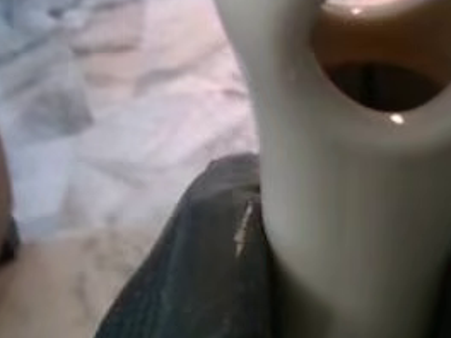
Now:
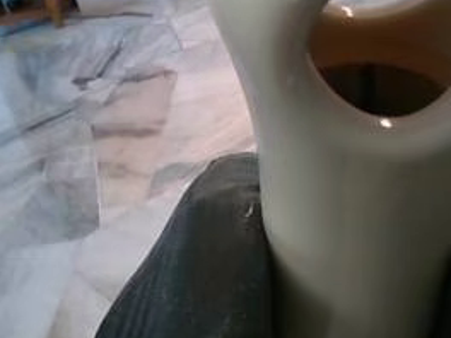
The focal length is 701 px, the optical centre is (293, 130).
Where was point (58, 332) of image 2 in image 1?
[71, 203]
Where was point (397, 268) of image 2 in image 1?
on the gripper
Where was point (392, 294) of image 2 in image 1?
on the gripper
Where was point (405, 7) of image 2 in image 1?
on the gripper
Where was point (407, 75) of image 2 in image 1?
on the gripper
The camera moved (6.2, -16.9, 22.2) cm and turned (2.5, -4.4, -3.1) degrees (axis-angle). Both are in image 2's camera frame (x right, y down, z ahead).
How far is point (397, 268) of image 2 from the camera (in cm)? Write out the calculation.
Same point in image 1: it moves with the camera, so can't triangulate
Depth by eye: about 6.9 cm
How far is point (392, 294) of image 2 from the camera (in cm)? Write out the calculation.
Same point in image 1: it moves with the camera, so can't triangulate
Depth by eye: about 7.2 cm
